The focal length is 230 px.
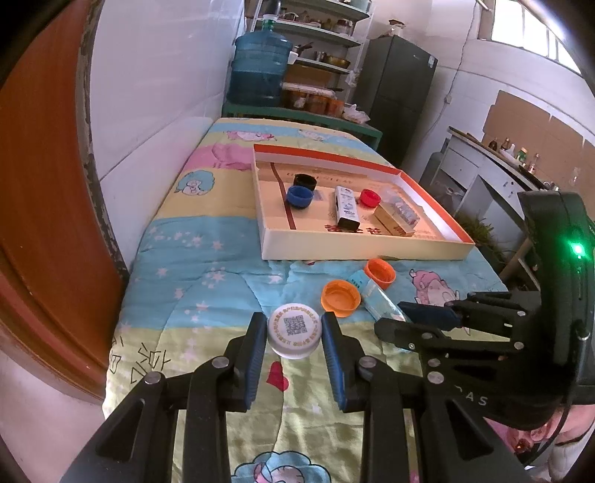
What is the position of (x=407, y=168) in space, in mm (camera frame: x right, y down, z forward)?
(1262, -1020, 2179)

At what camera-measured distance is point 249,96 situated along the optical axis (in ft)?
2.723

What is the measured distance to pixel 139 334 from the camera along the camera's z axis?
122 mm

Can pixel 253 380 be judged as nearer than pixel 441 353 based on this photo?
Yes

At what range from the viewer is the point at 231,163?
0.332 meters

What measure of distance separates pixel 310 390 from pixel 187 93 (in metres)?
0.422

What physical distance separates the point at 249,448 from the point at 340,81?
8.135 ft

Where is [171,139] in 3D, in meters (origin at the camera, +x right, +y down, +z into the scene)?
(-0.165, -0.161, 0.243)

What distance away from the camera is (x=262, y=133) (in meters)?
0.512

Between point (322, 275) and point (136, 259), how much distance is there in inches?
6.53

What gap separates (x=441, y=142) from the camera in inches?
66.46

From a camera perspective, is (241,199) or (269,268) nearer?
(269,268)

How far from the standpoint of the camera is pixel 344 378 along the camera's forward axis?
7.3 centimetres

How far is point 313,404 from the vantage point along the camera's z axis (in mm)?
118

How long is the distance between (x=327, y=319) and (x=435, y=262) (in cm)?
21.3

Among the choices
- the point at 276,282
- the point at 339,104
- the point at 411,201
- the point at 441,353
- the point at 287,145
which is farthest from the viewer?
the point at 339,104

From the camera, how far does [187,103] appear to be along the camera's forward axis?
0.917ft
